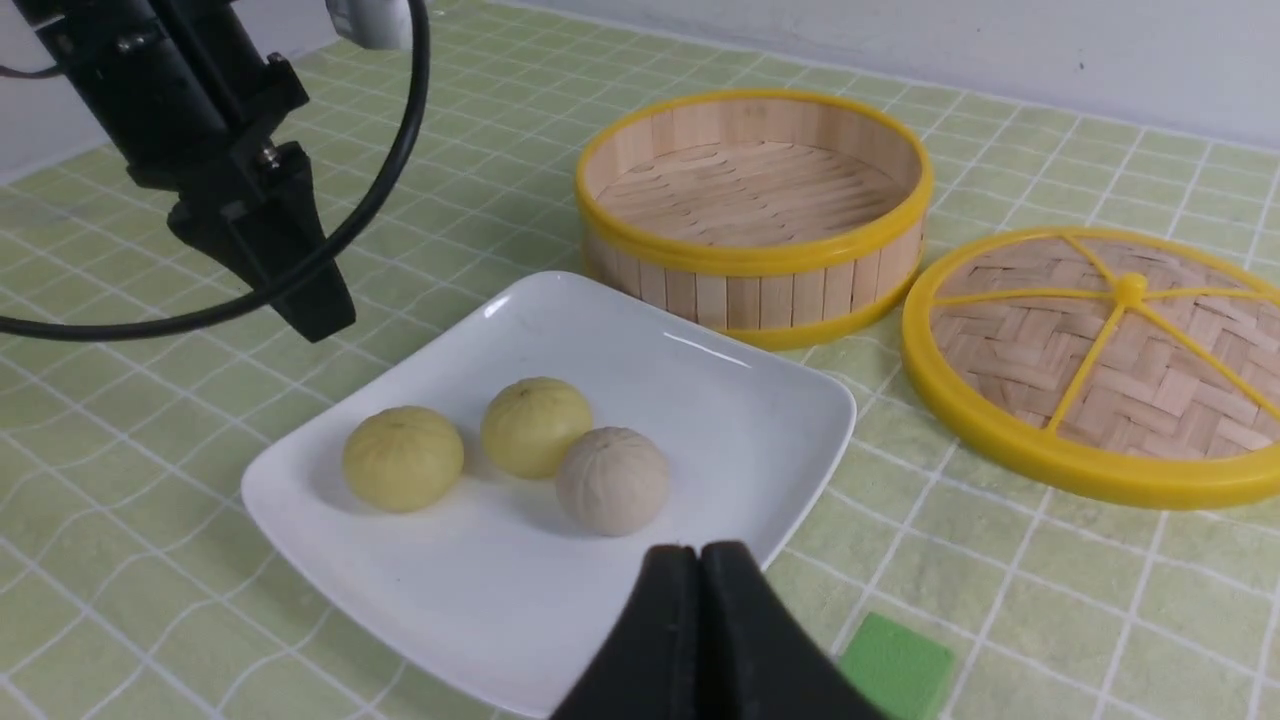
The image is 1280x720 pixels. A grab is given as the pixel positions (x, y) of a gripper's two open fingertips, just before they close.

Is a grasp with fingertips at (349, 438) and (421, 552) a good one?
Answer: Yes

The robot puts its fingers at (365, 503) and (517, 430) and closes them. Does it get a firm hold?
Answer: No

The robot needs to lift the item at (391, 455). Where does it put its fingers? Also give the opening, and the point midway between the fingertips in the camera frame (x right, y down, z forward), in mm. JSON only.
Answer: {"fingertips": [[352, 539], [456, 409]], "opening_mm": 86, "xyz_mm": [-122, 46, 443]}

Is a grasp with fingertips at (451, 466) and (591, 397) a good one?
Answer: No

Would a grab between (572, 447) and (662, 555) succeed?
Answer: No

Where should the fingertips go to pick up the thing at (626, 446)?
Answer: [[516, 506], [615, 415]]

